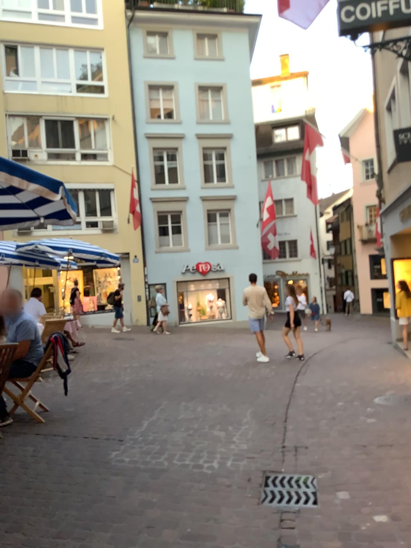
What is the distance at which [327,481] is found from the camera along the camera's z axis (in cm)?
310

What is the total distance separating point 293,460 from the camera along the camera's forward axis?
3.50 metres

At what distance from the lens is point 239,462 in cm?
348

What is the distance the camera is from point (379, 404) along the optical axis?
4.64 meters

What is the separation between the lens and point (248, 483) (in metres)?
3.12

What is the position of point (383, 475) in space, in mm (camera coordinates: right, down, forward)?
(1239, 1438, 3125)

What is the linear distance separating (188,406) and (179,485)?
180cm

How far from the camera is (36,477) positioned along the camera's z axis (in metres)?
3.21

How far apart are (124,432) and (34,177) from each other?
251cm

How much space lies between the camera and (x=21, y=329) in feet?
14.9

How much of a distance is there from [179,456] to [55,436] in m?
1.21

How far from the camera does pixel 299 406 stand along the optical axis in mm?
4789

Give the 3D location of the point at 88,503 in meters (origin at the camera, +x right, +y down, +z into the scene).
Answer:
(-0.74, 1.49, 2.85)

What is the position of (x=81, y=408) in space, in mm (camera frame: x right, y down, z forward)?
(-1328, 1518, 4855)

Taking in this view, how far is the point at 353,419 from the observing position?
4.29m
